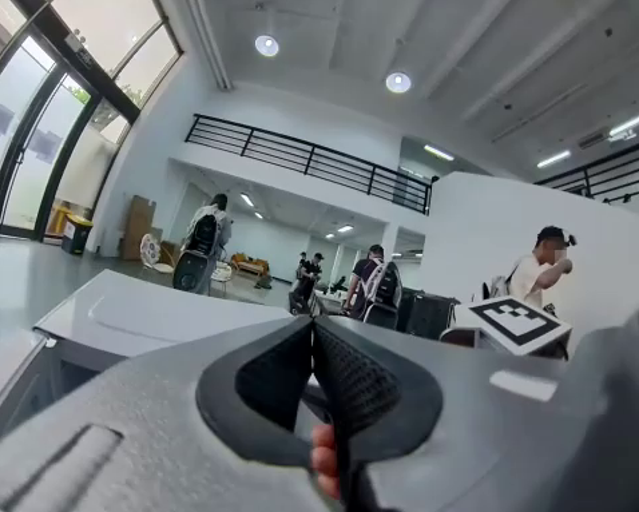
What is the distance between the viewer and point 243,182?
4.015 metres

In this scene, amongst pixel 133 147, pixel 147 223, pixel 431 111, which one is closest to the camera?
pixel 133 147

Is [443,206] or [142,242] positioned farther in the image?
[443,206]

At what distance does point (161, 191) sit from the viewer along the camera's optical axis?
11.905 feet

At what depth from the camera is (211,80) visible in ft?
11.313

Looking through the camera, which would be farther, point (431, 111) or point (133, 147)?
point (431, 111)

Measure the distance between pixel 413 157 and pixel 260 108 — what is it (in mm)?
4044

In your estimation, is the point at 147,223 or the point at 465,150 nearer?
the point at 147,223

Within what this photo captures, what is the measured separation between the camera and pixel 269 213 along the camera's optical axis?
18.054 feet

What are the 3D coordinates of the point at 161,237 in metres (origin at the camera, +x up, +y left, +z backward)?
(0.307, 3.607, -3.906)

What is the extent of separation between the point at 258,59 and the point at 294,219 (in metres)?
4.381

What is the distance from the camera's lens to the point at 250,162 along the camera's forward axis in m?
3.807

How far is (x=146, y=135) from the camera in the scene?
8.626ft

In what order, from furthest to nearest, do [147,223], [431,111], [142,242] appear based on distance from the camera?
[431,111] → [147,223] → [142,242]

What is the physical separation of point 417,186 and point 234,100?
4964 millimetres

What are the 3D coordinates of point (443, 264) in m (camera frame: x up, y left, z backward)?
(-0.217, -2.393, -3.624)

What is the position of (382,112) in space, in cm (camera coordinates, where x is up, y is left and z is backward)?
(342.9, -158.6, -402.9)

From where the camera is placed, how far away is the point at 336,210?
14.073ft

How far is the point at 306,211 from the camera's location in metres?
4.814

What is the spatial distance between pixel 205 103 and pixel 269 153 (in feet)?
7.410

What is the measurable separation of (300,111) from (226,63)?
2.284 m

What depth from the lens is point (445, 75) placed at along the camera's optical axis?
2.984m

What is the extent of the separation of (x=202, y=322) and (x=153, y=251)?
8.877 ft
